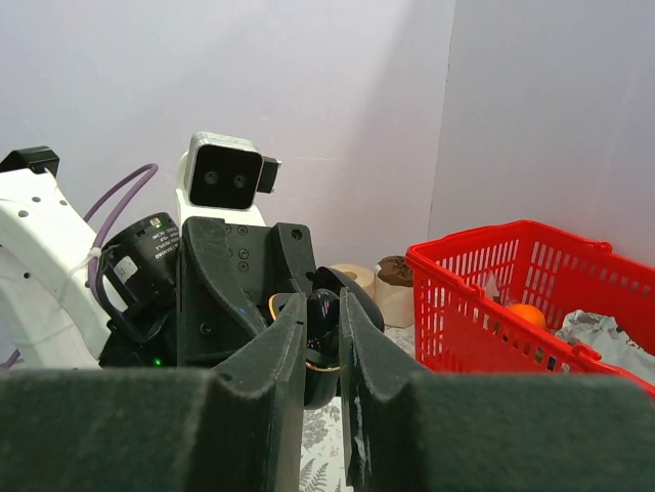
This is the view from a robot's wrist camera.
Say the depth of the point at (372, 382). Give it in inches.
~2.7 in

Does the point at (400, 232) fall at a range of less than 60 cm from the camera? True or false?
false

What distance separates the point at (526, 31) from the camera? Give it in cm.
~73.3 cm

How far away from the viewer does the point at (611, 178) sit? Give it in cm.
~65.2 cm

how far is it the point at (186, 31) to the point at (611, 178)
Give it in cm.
~74.2 cm

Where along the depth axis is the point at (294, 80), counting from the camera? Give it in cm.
~76.7 cm

